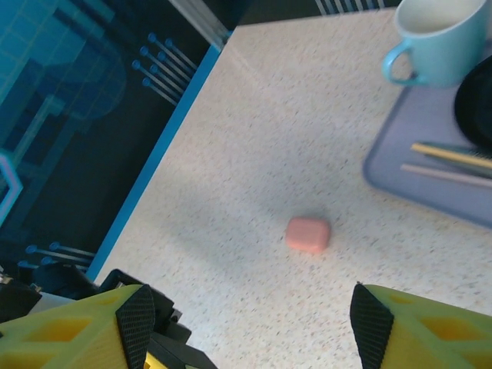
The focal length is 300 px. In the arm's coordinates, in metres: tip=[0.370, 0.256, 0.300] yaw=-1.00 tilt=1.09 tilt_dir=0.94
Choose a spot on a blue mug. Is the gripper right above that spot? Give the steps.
Blue mug: pixel (442, 34)
Spot straight below the gripper: (414, 336)
Gap right in the picture ~ 0.109 m
Gap up in the picture ~ 0.258 m
Picture right, in the arm's axes = (cos(yaw), sin(yaw)) = (cos(-1.00), sin(-1.00)) = (0.540, -0.841)
Picture up, in the arm's axes = (-sin(yaw), cos(yaw)) = (0.841, 0.540)
Move = gap right * picture right + gap up * picture up = 0.109 * (0.540, -0.841) + 0.258 * (0.841, 0.540) = (0.276, 0.048) m
Target = tip + move = (0.370, 0.256) + (0.276, 0.048) = (0.646, 0.304) m
Length of the move = sqrt(0.276**2 + 0.048**2) = 0.280 m
Lined up (within 0.02 m)? 0.280 >= 0.02, so no
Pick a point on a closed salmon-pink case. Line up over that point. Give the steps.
Closed salmon-pink case: pixel (308, 233)
Spot straight below the gripper: (414, 336)
Gap right in the picture ~ -0.091 m
Gap up in the picture ~ 0.124 m
Picture right, in the arm's axes = (cos(yaw), sin(yaw)) = (cos(-1.00), sin(-1.00)) = (0.540, -0.841)
Picture up, in the arm's axes = (-sin(yaw), cos(yaw)) = (0.841, 0.540)
Move = gap right * picture right + gap up * picture up = -0.091 * (0.540, -0.841) + 0.124 * (0.841, 0.540) = (0.055, 0.143) m
Target = tip + move = (0.370, 0.256) + (0.055, 0.143) = (0.425, 0.399) m
Length of the move = sqrt(0.055**2 + 0.143**2) = 0.153 m
Lined up before moving (within 0.02 m)? 0.153 >= 0.02, so no
